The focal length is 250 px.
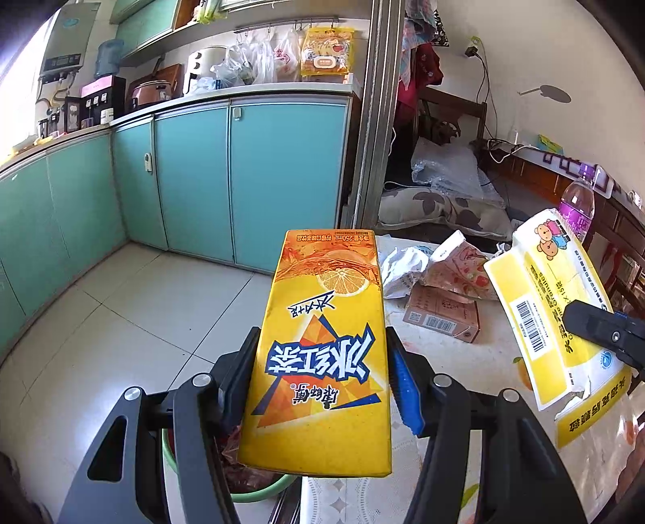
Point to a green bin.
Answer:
[263, 493]

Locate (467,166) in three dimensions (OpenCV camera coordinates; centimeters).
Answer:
(52.4, -38.0, 72.9)

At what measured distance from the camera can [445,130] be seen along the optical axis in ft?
3.071

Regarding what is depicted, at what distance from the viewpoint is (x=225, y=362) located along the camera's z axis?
85 mm

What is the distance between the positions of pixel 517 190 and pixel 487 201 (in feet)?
2.302

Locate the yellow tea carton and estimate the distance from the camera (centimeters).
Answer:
(323,347), 9.4 centimeters

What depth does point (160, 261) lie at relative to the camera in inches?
41.61

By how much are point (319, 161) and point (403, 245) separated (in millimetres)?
471

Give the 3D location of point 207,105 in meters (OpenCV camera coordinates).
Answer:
(-0.423, -0.605, 0.680)

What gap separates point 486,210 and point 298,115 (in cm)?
66.5

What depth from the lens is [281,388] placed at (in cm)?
8.2

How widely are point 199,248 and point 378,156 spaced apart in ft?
2.949

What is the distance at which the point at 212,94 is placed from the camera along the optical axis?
0.634 m

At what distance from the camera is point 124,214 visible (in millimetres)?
1054

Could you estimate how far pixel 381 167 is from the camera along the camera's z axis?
0.490m

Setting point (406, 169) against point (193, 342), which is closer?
point (193, 342)

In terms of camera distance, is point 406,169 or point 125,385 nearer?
point 125,385

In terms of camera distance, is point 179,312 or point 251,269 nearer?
point 179,312

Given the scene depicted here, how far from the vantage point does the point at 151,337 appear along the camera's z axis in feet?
2.255
